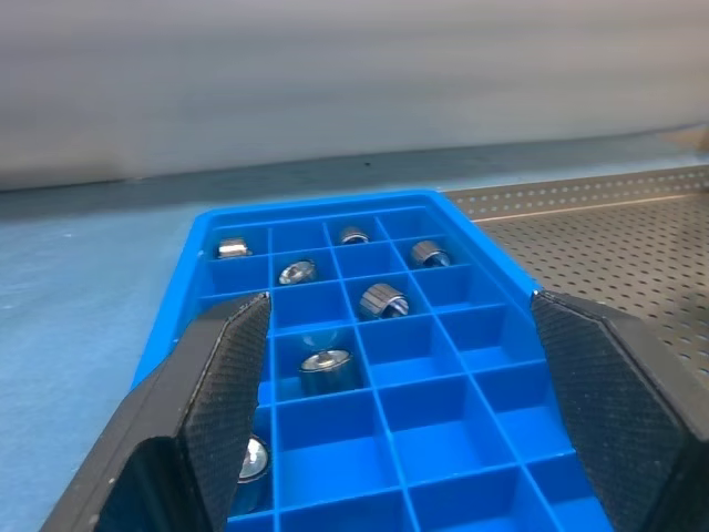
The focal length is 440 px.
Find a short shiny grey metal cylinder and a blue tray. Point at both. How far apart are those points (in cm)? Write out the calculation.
Short shiny grey metal cylinder: pixel (328, 371), depth: about 25.2 cm
Blue tray: pixel (449, 442), depth: about 22.9 cm
Gap across the image: about 7.3 cm
Depth gap = 25.2 - 22.9 = 2.3 cm
Straight-line distance = sqrt(gap across the image^2 + depth gap^2) = sqrt(7.3^2 + 2.3^2) = 7.7 cm
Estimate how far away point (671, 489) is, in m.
0.061
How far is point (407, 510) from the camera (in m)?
0.170
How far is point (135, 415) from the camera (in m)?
0.063
